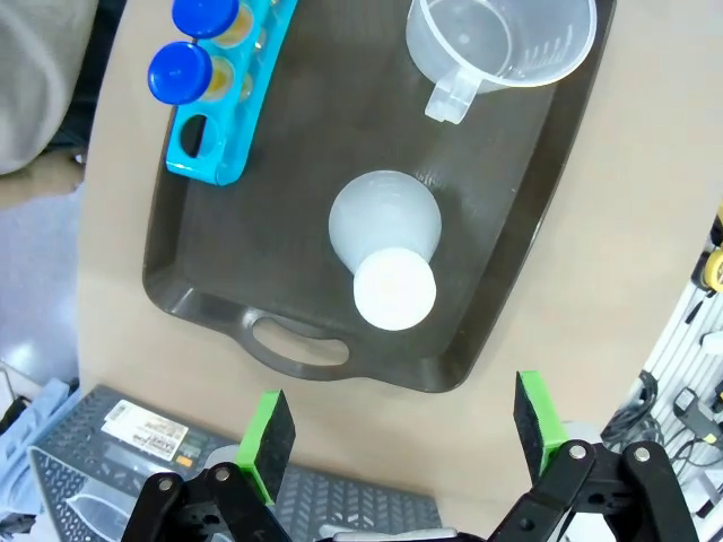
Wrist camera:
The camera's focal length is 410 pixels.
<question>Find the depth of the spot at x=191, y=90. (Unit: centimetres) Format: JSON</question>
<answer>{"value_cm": 17.9}</answer>
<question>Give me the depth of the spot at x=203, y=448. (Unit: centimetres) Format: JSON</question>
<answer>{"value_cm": 37.1}</answer>
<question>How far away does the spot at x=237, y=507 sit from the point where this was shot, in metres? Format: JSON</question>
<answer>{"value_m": 0.083}</answer>
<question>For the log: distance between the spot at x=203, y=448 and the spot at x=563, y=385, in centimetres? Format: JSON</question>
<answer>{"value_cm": 37.2}</answer>
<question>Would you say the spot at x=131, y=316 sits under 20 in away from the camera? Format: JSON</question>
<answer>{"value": true}</answer>
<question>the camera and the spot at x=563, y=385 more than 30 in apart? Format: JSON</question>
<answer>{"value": false}</answer>
